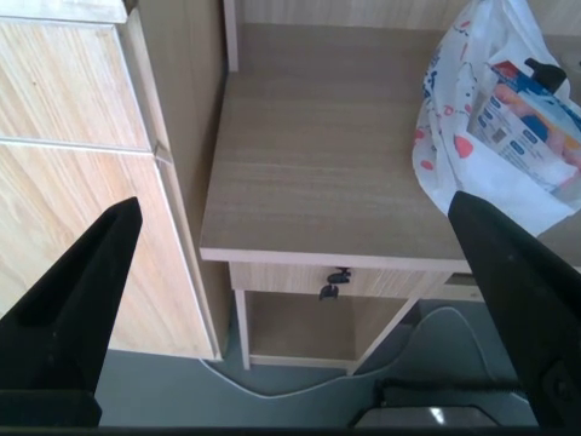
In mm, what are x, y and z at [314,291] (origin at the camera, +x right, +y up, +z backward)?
(30, -102, -565)

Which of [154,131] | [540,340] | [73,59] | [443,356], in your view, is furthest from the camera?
[443,356]

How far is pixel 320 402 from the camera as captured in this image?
1.03 m

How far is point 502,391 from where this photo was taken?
3.561 feet

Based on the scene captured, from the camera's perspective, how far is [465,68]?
0.49 metres

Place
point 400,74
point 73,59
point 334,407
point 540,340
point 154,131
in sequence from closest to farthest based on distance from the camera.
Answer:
point 540,340
point 73,59
point 154,131
point 400,74
point 334,407

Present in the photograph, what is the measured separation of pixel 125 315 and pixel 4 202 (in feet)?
1.18

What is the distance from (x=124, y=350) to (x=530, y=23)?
3.335 ft

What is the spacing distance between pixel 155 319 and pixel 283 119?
459mm

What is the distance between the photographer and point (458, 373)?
3.619ft

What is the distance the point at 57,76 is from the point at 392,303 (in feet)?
2.04

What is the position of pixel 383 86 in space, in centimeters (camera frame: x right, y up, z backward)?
(14.1, 20.3, -64.9)

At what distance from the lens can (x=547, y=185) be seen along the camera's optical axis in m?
0.43

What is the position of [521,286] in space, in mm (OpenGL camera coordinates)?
(54, -16, -101)

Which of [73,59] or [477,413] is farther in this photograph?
[477,413]

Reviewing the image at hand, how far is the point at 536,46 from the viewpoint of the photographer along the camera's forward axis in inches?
23.27

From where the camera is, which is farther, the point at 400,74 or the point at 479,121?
the point at 400,74

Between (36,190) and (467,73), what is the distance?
0.51 m

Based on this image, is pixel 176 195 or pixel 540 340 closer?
pixel 540 340

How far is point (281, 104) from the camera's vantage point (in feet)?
1.98

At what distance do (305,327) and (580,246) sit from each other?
25.35 inches

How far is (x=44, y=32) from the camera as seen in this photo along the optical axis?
0.28m

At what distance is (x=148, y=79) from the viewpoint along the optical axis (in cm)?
33.4
